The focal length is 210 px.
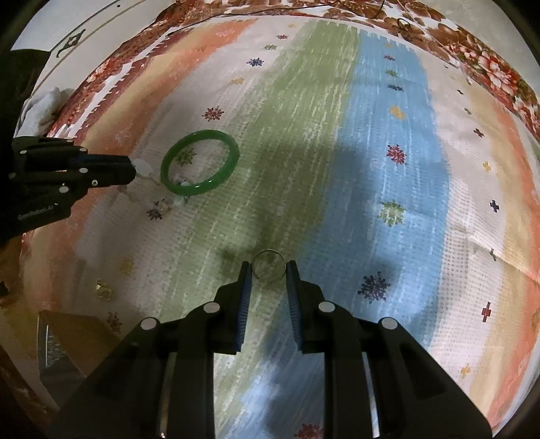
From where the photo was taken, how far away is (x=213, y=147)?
0.598ft

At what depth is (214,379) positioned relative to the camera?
11.6 cm

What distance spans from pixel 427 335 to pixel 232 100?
0.958 ft

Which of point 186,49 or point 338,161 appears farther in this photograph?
point 186,49

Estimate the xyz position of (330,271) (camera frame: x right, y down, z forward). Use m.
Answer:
(0.042, 0.036, 0.136)

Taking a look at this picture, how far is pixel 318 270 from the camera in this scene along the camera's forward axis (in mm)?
137

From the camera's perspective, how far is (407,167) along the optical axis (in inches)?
6.04

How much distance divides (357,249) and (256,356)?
4.08 inches

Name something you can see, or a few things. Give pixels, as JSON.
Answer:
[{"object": "ring", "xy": [269, 265]}]

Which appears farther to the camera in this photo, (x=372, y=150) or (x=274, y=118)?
(x=274, y=118)

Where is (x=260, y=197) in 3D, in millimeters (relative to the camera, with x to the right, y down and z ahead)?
(-7, -17, 160)

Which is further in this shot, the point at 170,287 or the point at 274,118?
the point at 274,118

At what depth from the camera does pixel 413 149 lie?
6.25 inches

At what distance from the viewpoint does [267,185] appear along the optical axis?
6.42 inches

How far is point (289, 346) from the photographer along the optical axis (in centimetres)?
12.1

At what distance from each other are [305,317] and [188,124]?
0.21 meters

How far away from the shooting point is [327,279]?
0.13 metres

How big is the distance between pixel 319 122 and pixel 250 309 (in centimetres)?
17.3
